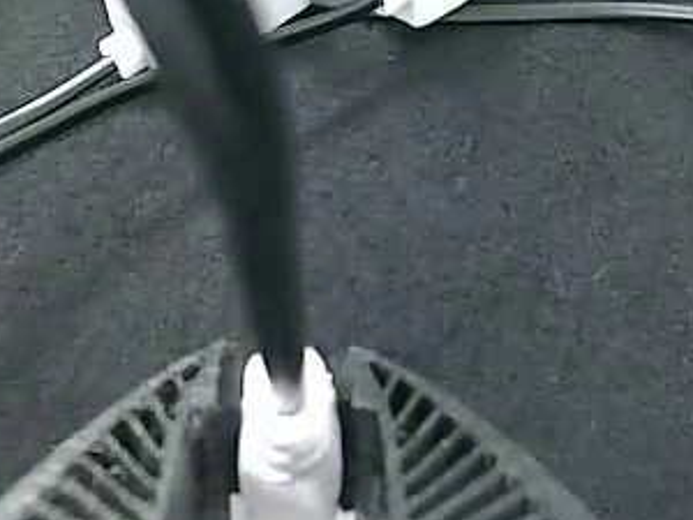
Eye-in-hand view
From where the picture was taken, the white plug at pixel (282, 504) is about 122 mm away.
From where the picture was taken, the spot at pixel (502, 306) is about 232 mm away.
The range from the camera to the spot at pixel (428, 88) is 260 mm.
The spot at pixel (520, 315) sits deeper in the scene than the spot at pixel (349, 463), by 107 mm.
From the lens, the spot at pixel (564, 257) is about 237 mm away.
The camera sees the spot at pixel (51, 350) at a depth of 235 mm.
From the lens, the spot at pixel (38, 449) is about 225 mm away.
